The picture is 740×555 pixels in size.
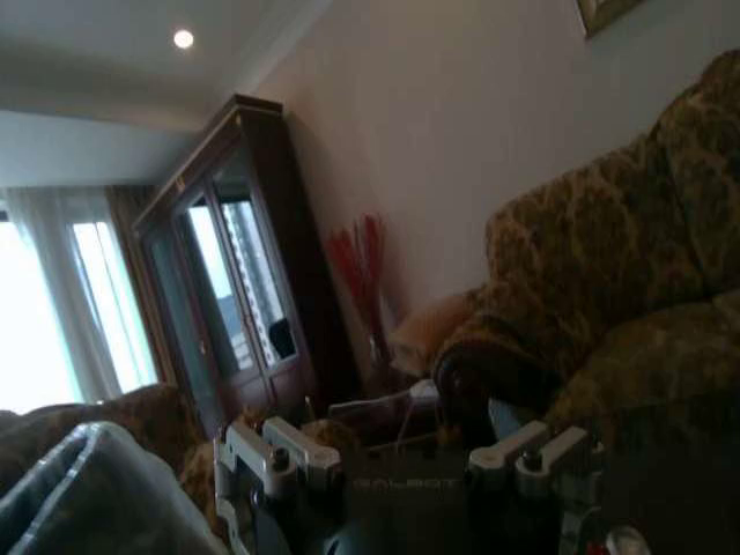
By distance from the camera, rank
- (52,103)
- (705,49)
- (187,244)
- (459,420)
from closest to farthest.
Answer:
(459,420), (705,49), (52,103), (187,244)

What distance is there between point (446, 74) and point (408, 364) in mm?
1200

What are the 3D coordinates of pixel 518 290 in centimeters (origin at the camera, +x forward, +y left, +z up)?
(133.7, -51.2, -2.4)

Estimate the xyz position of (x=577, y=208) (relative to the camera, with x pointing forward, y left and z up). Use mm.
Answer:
(1549, -840, 227)

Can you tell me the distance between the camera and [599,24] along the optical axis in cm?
166.2

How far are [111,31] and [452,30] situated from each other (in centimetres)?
193.9

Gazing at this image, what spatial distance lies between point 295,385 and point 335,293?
1.822ft

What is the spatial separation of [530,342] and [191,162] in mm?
2340

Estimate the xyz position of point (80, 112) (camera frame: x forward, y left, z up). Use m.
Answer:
(2.276, 1.814, 0.777)

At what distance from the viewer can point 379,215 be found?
237.7 cm

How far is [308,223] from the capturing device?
2.571 metres

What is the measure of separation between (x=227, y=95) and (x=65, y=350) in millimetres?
1836

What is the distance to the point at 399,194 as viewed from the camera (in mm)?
2288

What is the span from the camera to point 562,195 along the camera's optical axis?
5.236ft

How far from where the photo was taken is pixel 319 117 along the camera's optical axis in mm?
2519

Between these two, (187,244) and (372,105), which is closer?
(372,105)

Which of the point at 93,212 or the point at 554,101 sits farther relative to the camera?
the point at 93,212

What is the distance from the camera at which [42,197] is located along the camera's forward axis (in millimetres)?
2734

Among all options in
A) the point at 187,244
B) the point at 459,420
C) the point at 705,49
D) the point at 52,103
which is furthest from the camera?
the point at 187,244

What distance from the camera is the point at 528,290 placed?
1344 millimetres

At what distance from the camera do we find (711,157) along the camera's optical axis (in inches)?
52.10

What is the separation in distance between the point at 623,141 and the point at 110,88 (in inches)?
118.08

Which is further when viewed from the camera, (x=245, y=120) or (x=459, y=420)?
(x=245, y=120)
